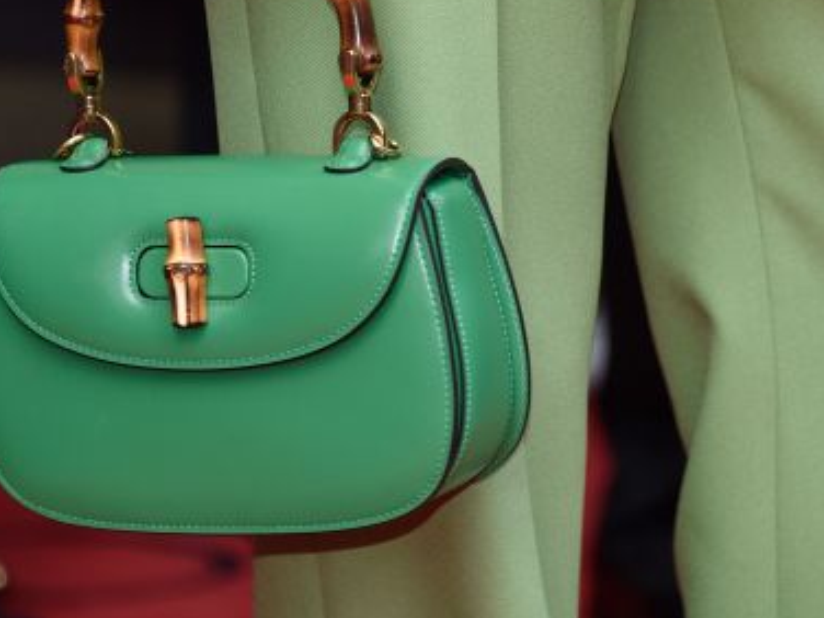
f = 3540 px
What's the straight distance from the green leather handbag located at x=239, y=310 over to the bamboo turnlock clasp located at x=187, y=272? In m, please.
0.03 metres

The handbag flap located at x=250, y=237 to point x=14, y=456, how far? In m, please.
0.15 metres

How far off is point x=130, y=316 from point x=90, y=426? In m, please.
0.06 metres

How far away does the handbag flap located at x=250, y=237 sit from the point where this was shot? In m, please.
1.52 metres

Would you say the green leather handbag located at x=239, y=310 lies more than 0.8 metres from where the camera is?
yes

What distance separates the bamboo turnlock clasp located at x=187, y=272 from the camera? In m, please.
1.51 metres

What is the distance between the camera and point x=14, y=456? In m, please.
1.56 metres

